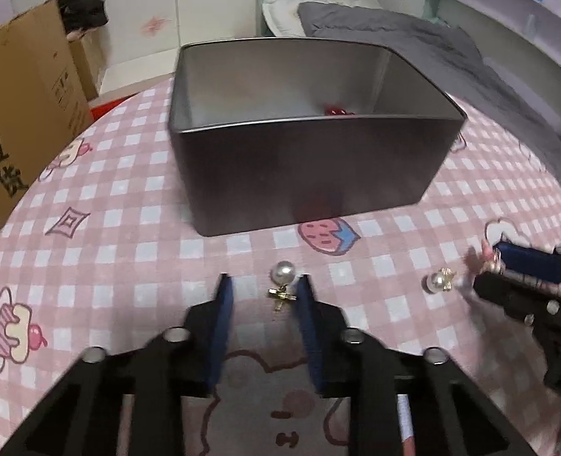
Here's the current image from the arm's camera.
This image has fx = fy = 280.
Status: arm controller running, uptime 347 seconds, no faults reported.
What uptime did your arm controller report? My arm controller reported an uptime of 347 seconds.
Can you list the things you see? Dark open box, pearl earrings, patterned checked cloth, cardboard, grey fabric, black gripper fingers
Estimate how far from the lens pixel <143, 66> is. I need it in cm. Answer in JSON. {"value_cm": 91.0}
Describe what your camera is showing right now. A dark open-topped box sits on a pink and white checked cloth with small pearl earrings near it, and black gripper fingers reach in from the bottom and right edges.
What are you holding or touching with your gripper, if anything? Possibly a pearl earring, but it's unclear
